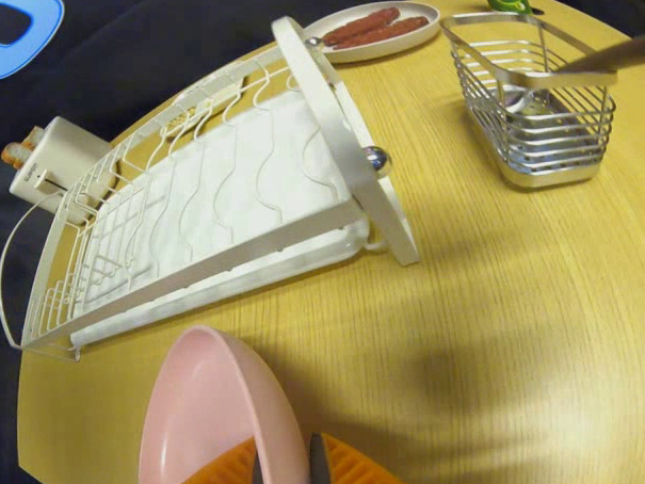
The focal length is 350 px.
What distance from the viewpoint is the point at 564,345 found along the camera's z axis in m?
0.14

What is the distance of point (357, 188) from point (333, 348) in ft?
0.38

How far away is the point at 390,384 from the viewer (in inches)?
6.85

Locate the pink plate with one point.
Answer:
(202, 425)

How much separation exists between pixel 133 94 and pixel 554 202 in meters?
0.77

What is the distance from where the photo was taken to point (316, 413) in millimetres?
181

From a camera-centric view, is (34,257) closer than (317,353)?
No

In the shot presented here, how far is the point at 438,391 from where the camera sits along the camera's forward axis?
16.1 centimetres

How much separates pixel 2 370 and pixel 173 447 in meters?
0.87

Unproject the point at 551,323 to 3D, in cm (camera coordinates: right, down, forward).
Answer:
(12.4, 4.3, 15.4)

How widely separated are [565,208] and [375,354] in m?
0.16

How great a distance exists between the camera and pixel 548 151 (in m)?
0.18

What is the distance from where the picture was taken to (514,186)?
206 millimetres

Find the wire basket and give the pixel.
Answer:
(535, 111)

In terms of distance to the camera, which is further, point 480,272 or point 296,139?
point 296,139

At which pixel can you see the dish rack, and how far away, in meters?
(202,212), 0.322 meters

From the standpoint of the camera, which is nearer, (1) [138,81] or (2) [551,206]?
(2) [551,206]

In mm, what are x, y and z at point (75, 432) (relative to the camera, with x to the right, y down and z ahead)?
(-286, 238, 267)

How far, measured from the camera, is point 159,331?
10.92 inches

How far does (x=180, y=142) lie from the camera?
0.44 metres
